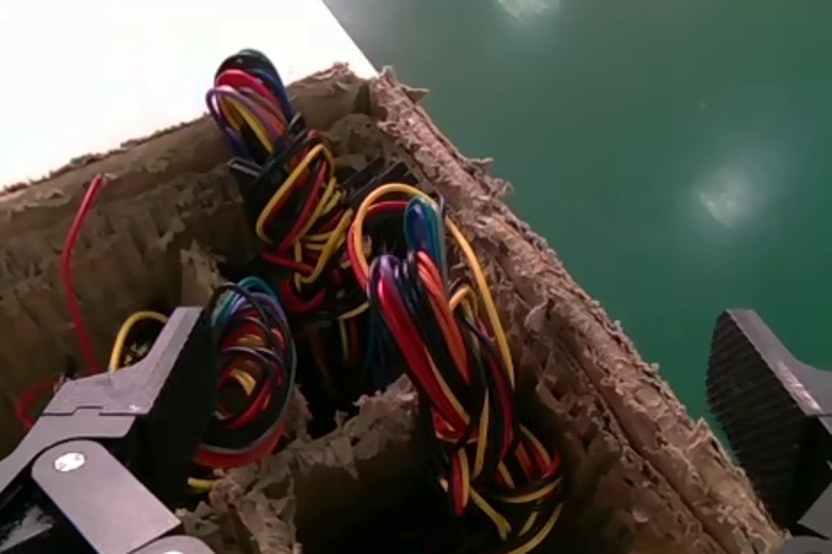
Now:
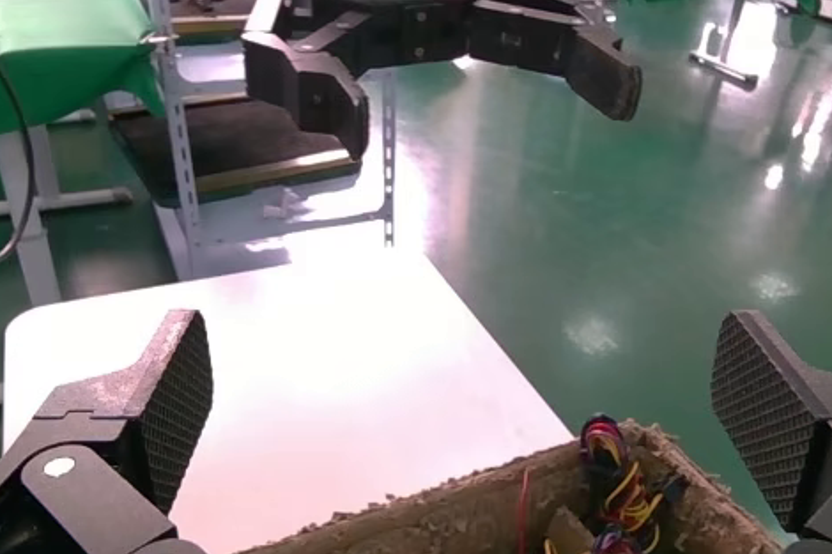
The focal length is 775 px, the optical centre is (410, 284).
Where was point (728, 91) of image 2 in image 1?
out of view
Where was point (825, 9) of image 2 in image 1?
out of view
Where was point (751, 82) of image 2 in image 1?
out of view
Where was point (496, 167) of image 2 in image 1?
out of view
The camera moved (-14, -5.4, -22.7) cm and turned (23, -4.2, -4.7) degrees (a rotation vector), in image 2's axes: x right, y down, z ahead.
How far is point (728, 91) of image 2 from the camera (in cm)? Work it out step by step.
Match in image 1: out of view, so can't triangulate
Depth by eye ≈ 343.8 cm
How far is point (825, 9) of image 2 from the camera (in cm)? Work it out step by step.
Match in image 1: out of view, so can't triangulate
Depth by eye ≈ 438.9 cm
